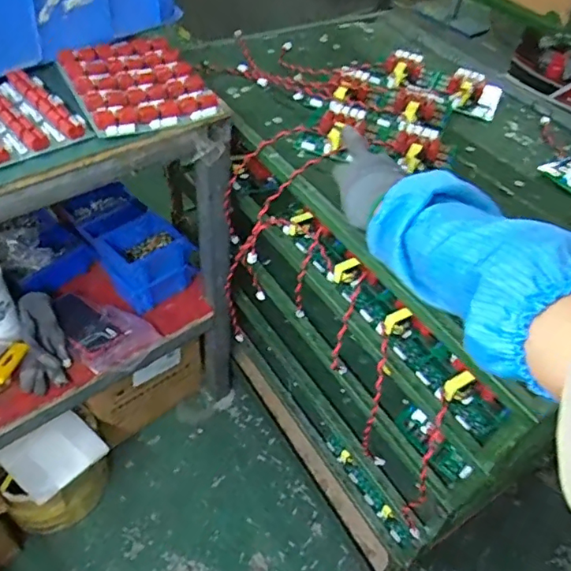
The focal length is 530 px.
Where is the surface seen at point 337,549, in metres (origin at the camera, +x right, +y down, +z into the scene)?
(0.102, 0.519, 1.038)

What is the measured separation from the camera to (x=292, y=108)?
0.856m

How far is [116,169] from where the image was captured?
0.653m

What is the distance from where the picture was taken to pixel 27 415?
0.817 meters

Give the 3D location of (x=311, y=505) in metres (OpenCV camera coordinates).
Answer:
(0.054, 0.452, 1.082)

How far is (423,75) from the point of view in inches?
37.39

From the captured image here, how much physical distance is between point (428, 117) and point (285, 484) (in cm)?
77.5

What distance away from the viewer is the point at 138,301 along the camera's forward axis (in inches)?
36.58

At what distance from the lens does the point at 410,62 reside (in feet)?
3.105

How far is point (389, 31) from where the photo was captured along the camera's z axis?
43.19 inches

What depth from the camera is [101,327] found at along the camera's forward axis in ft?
2.895

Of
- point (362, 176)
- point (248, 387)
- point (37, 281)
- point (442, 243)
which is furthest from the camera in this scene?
point (248, 387)

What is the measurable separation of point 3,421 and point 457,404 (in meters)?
0.669

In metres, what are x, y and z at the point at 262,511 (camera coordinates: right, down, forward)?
(-0.048, 0.463, 1.080)

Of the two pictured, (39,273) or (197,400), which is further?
(197,400)

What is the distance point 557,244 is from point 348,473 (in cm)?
70.0

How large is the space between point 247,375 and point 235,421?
0.480 feet

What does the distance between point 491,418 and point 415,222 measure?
0.290m

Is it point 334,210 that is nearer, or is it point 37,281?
point 334,210

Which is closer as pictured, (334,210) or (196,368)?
(334,210)

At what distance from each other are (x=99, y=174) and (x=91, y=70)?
0.576 feet

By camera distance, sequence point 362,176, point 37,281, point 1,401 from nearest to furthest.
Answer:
point 362,176, point 1,401, point 37,281

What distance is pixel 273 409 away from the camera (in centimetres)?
109.6
